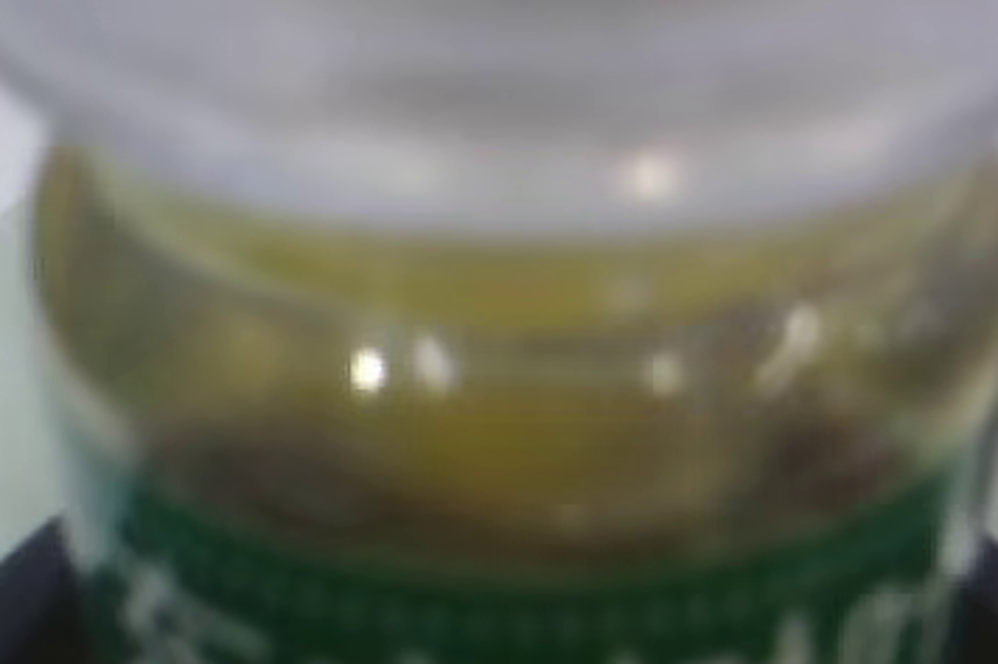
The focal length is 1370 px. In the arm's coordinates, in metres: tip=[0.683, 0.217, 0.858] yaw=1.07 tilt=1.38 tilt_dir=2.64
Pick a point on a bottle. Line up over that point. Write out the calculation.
Bottle: pixel (534, 12)
Going straight down, the gripper lands: below the picture
Gap right in the picture ~ 0.015 m
Gap up in the picture ~ 0.317 m
Picture right, in the arm's axes = (cos(yaw), sin(yaw)) = (cos(1.07), sin(1.07)) = (0.480, 0.877)
Picture up, in the arm's axes = (-sin(yaw), cos(yaw)) = (-0.877, 0.480)
Move = gap right * picture right + gap up * picture up = 0.015 * (0.480, 0.877) + 0.317 * (-0.877, 0.480) = (-0.271, 0.165) m
Target = tip + move = (0.683, 0.217) + (-0.271, 0.165) = (0.412, 0.382) m
Distance to move = sqrt((-0.271)**2 + 0.165**2) = 0.317 m
Lined up already (within 0.02 m)? 0.317 >= 0.02, so no
